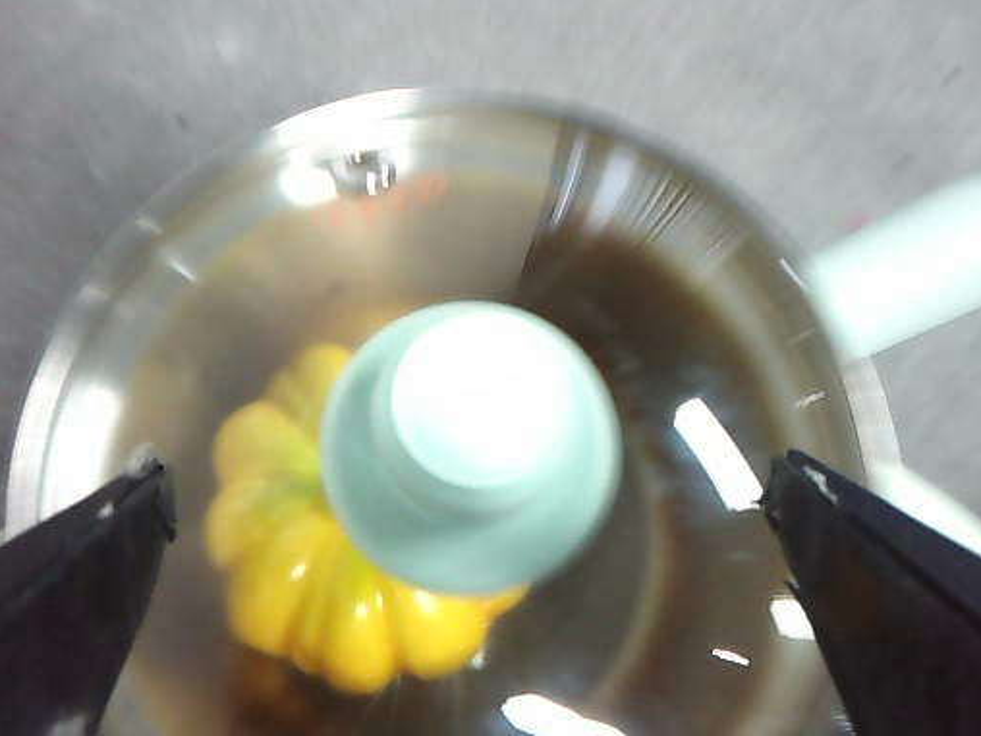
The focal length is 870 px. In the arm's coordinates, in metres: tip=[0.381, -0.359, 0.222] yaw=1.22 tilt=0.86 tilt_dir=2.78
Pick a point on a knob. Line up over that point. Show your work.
Knob: at (470, 447)
Going straight down, the gripper lands at: (481, 489)
Gap right in the image ≈ -0.002 m
Gap up in the image ≈ 0.005 m
Image right, in the arm's axes = (cos(yaw), sin(yaw)) = (cos(1.22), sin(1.22)) = (0.344, 0.939)
Image up, in the arm's axes = (-sin(yaw), cos(yaw)) = (-0.939, 0.344)
Move = gap right * image right + gap up * image up = -0.002 * (0.344, 0.939) + 0.005 * (-0.939, 0.344) = (-0.005, 0.000) m
Goal = tip + move = (0.381, -0.359) + (-0.005, 0.000) = (0.376, -0.359) m
Length of the move = sqrt((-0.005)^2 + 0.000^2) = 0.005 m
Lined up before moving (within 0.02 m)? 0.005 < 0.02, so yes
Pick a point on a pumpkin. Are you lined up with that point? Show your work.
Pumpkin: at (296, 582)
Going straight down, the gripper lands at: (481, 489)
Gap right in the image ≈ -0.039 m
Gap up in the image ≈ -0.001 m
Image right, in the arm's axes = (cos(yaw), sin(yaw)) = (cos(1.22), sin(1.22)) = (0.344, 0.939)
Image up, in the arm's axes = (-sin(yaw), cos(yaw)) = (-0.939, 0.344)
Move = gap right * image right + gap up * image up = -0.039 * (0.344, 0.939) + (-0.001) * (-0.939, 0.344) = (-0.012, -0.037) m
Goal = tip + move = (0.381, -0.359) + (-0.012, -0.037) = (0.369, -0.396) m
Length of the move = sqrt((-0.012)^2 + (-0.037)^2) = 0.039 m
Lined up (within 0.02 m)? 0.039 >= 0.02, so no
